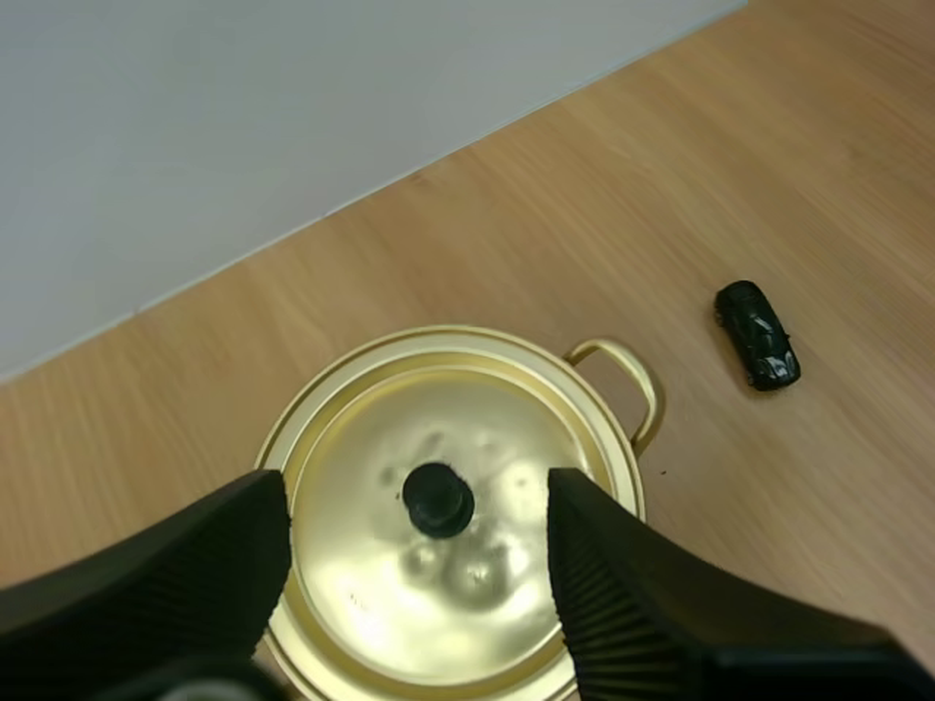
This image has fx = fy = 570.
- Can u tell how long the car at (745, 313) is
- About 6.6 centimeters.
- Which is nearer in depth, the car at (745, 313) or the lid knob at (436, 495)?
- That would be the lid knob.
- Tell me how wide the car at (745, 313) is.
- I'd say 2.9 centimeters.
- Distance from the lid knob at (436, 495) to the car at (745, 313)?
- The distance is about 22.3 centimeters.
